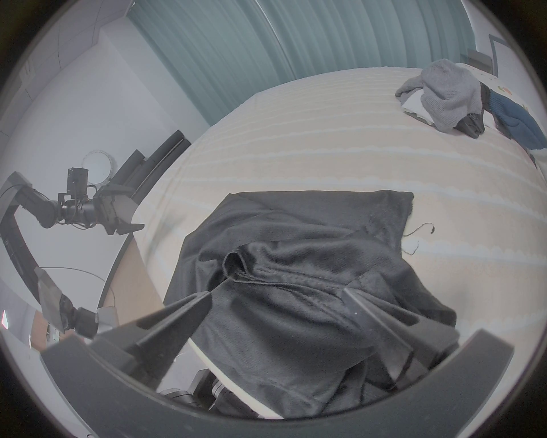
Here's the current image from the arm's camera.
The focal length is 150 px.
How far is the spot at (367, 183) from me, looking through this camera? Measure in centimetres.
16.9 centimetres
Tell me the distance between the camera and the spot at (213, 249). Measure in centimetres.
17.2 centimetres
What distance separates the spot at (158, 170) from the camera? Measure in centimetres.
167.1 centimetres
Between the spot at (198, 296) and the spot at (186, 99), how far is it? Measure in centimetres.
276.1 centimetres
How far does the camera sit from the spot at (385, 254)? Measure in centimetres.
10.5 centimetres
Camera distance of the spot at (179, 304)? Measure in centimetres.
6.6 centimetres
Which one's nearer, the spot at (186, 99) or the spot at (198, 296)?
the spot at (198, 296)
